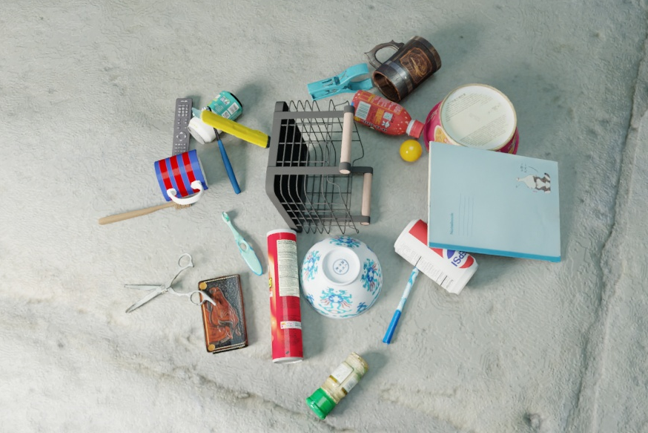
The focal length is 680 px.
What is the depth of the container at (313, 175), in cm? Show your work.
Opposite edges: (313, 101), (313, 232)
Physical size across the view ~ 21.6 cm
Apparent size = 232 - 101 = 131 px
Depth = focal length * physical size / apparent size = 680 * 21.6 / 131 = 112.1 cm
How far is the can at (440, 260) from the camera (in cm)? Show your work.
Opposite edges: (402, 231), (469, 280)
Physical size across the view ~ 13.9 cm
Apparent size = sqrt((469 - 402)**2 + (280 - 231)**2) = 83 px
Depth = focal length * physical size / apparent size = 680 * 13.9 / 83 = 113.9 cm
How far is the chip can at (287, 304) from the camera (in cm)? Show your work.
Opposite edges: (280, 229), (288, 362)
Physical size across the view ~ 22.0 cm
Apparent size = sqrt((288 - 280)**2 + (362 - 229)**2) = 133 px
Depth = focal length * physical size / apparent size = 680 * 22.0 / 133 = 112.5 cm
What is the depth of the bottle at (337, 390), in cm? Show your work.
Opposite edges: (363, 358), (312, 411)
Physical size across the view ~ 11.6 cm
Apparent size = sqrt((363 - 312)**2 + (411 - 358)**2) = 74 px
Depth = focal length * physical size / apparent size = 680 * 11.6 / 74 = 106.6 cm
